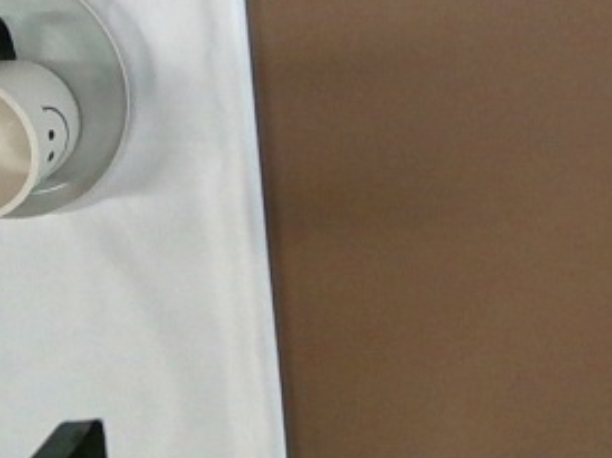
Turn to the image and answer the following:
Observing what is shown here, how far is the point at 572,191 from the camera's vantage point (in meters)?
0.609

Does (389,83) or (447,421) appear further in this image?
(447,421)

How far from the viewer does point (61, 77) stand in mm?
634

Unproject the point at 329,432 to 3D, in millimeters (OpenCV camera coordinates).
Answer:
(21, 157, 704)

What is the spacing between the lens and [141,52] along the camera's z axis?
62.5 cm

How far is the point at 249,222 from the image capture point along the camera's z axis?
25.77 inches

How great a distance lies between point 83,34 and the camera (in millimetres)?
622

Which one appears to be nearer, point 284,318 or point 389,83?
point 389,83

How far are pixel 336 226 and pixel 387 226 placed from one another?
0.038 meters

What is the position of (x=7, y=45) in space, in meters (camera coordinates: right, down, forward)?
(-0.205, -0.128, 0.619)

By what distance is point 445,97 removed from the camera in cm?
60.2

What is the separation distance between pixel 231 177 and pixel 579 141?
0.833ft

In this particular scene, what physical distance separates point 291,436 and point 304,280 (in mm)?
132

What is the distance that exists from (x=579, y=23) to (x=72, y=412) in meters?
0.491

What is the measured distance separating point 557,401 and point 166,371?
0.302 m

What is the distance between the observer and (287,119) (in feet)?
2.053

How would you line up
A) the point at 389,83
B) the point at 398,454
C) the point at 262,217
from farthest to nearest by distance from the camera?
1. the point at 398,454
2. the point at 262,217
3. the point at 389,83

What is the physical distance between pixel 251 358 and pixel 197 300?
61mm

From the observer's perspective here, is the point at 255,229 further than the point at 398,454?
No

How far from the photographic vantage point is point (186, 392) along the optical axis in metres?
0.709

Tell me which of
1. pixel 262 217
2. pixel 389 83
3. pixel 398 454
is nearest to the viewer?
pixel 389 83

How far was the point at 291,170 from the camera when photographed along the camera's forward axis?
2.094 ft

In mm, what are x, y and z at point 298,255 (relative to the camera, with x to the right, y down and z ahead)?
(-4, 19, 660)
